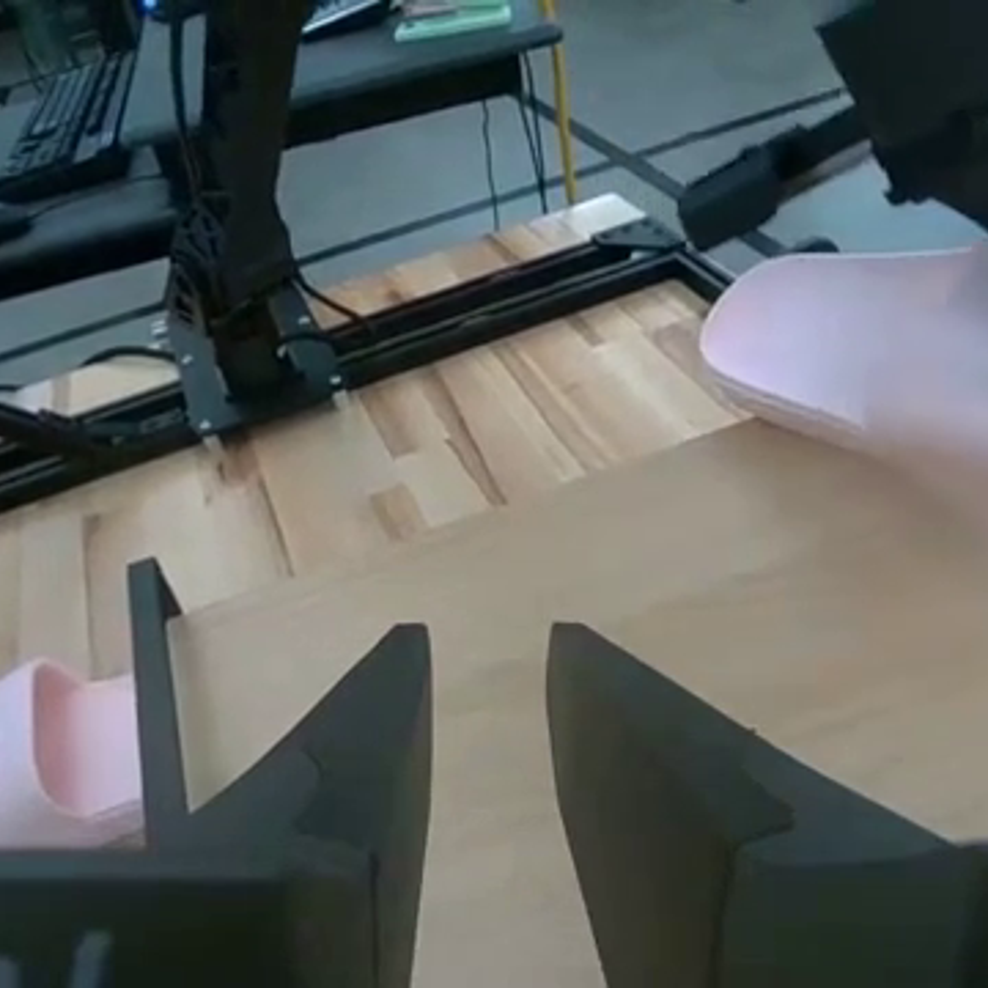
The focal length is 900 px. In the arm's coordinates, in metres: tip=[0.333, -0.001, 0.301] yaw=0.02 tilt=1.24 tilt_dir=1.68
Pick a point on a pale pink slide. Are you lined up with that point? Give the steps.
Pale pink slide: pixel (17, 778)
Where the gripper would land, going straight down: below the picture
Error right in the picture ≈ -0.270 m
Error up in the picture ≈ 0.170 m
Picture right, in the arm's axes = (cos(yaw), sin(yaw)) = (cos(0.02), sin(0.02)) = (1.000, 0.020)
Picture up, in the arm's axes = (-sin(yaw), cos(yaw)) = (-0.020, 1.000)
Move = error right * picture right + error up * picture up = -0.270 * (1.000, 0.020) + 0.170 * (-0.020, 1.000) = (-0.273, 0.165) m
New position = tip + move = (0.333, -0.001) + (-0.273, 0.165) = (0.060, 0.164) m
Distance to move = sqrt((-0.273)^2 + 0.165^2) = 0.319 m
Lined up (within 0.02 m)? 0.319 >= 0.02, so no
